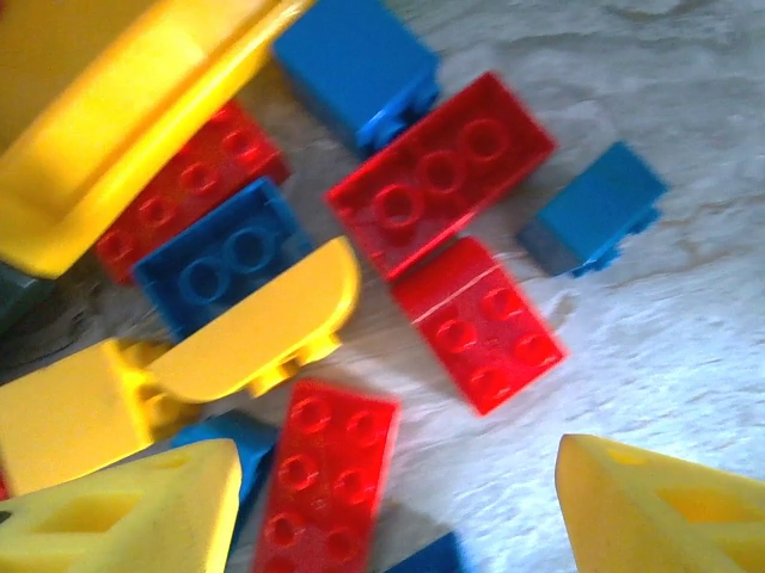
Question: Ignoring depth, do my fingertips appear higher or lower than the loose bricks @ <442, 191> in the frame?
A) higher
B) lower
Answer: B

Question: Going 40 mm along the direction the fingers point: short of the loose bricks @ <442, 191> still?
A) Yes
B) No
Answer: A

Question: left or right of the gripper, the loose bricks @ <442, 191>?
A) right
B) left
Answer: A

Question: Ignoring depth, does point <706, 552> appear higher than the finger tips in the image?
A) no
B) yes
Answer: A

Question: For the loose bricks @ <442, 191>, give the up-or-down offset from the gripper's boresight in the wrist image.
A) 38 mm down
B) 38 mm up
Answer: B

